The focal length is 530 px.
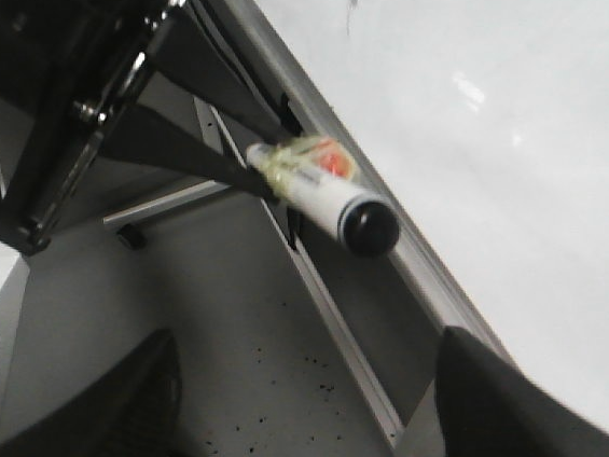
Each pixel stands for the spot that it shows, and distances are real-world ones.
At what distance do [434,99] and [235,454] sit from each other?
0.948 m

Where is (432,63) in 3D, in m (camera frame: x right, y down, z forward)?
(0.071, -0.091, 0.290)

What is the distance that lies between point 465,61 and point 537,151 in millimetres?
65

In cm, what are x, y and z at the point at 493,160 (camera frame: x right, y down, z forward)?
(9.4, -3.4, 26.0)

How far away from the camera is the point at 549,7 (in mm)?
249

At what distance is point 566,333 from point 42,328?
1.275m

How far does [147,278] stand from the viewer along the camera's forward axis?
1290mm

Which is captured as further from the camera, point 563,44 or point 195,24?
point 563,44

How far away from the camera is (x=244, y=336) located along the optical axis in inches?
46.15

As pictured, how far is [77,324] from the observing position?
1.255 m

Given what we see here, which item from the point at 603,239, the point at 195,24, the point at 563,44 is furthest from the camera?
the point at 563,44

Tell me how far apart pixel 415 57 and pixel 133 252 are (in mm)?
1151

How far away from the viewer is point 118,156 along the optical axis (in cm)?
19.8

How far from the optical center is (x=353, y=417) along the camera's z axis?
1.003 metres

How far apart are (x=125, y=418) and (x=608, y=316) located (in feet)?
0.671

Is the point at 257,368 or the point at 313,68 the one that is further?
the point at 257,368

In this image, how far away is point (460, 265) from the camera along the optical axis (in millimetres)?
266

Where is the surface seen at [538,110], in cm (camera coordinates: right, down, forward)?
(11.0, -5.6, 24.7)

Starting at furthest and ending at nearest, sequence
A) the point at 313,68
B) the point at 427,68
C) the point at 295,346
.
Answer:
the point at 295,346 → the point at 313,68 → the point at 427,68

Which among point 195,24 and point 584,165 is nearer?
point 195,24

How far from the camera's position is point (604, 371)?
0.710 ft

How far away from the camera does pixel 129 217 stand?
1.330 m

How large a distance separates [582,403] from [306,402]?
34.77 inches
